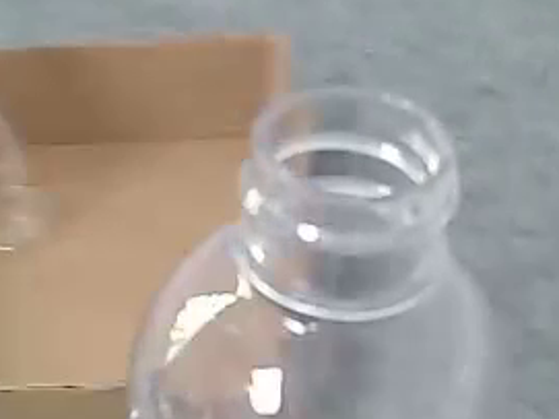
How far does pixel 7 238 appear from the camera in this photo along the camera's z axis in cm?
38.1

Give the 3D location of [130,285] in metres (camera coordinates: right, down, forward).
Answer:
(-0.057, 0.029, 0.360)

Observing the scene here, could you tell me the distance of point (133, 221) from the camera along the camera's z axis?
1.256ft

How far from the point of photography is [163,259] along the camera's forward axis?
0.367 m

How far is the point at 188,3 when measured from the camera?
491 mm

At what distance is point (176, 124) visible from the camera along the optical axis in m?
0.404

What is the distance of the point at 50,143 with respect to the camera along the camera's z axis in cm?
41.9

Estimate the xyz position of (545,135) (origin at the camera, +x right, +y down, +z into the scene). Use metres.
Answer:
(0.113, -0.032, 0.393)

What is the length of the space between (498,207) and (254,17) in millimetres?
174

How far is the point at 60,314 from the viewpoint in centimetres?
35.5

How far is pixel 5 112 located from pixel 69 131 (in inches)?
1.04

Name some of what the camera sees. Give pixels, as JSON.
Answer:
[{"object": "upright open-necked bottle", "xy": [304, 312]}]

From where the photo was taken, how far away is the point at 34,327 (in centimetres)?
35.2
